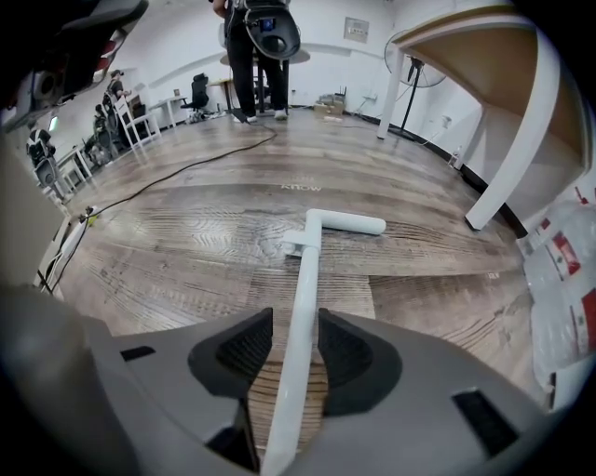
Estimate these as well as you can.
(1) depth of pixel (172,275)
(in mm) Answer in JSON.
Solution: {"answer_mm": 149}
(2) Report the depth value at pixel (245,136). (in mm) Answer in JSON.
Solution: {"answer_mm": 570}
(3) Please compute the straight-line distance between pixel (203,202) and pixel (225,156). (in mm) Answer in JSON.
Solution: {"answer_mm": 259}
(4) I need to know which of pixel (384,179) and pixel (203,202) is farther from the camera. Answer in JSON.
Solution: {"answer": "pixel (384,179)"}
(5) Checking: how far is pixel (336,244) from my camera right now, in mm? Answer in JSON.
Solution: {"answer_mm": 191}
(6) please estimate depth for pixel (422,228)
(in mm) Answer in JSON.
Solution: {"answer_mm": 225}
(7) Measure the straight-line distance from pixel (422,228) to pixel (336,244). (in mm) Answer in JSON.
Solution: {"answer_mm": 197}
